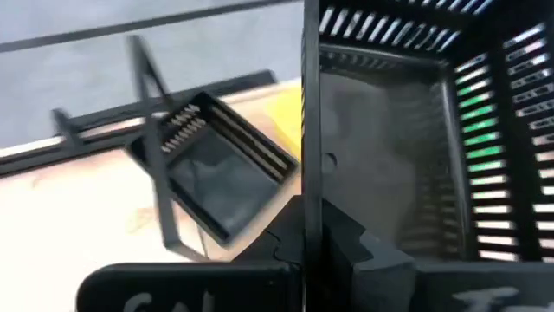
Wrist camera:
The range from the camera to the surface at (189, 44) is 168 centimetres.
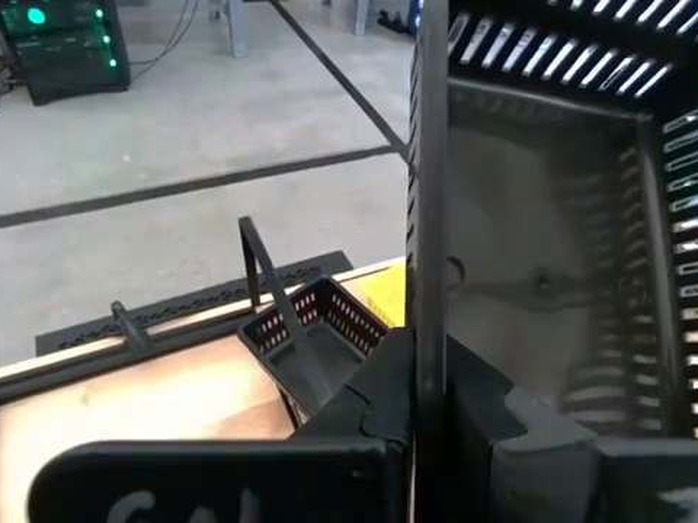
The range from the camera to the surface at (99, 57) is 238 centimetres.
